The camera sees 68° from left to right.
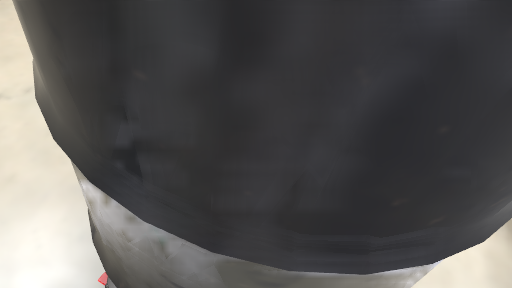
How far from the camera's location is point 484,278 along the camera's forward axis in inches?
42.43

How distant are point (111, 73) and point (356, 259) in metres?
0.207

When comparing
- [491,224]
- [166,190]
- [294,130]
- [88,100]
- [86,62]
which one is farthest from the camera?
[491,224]

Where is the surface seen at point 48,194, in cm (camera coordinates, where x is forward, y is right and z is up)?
(106.5, -58.4, -14.2)

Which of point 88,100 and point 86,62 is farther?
point 88,100

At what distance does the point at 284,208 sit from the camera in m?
0.236

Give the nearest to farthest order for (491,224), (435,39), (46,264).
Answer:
1. (435,39)
2. (491,224)
3. (46,264)

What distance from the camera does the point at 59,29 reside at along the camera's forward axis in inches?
8.19

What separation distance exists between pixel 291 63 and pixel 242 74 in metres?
0.023

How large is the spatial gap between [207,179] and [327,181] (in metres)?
0.073

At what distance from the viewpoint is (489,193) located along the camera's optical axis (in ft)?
0.793

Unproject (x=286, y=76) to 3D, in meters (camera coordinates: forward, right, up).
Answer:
(0.163, 0.013, 0.029)

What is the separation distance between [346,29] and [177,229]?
0.645ft

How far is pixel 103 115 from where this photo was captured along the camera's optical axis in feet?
0.789

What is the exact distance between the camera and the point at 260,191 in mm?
228

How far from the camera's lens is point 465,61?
14.9 centimetres

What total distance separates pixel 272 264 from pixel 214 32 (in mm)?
181

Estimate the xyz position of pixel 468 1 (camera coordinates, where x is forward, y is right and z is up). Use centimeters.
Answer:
(13.1, 7.3, 4.9)

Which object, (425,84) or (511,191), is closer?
(425,84)

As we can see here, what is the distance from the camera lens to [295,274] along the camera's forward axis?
305 millimetres

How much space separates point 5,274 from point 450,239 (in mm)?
1003

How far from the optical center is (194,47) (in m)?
0.166

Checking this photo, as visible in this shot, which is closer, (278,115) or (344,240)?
(278,115)
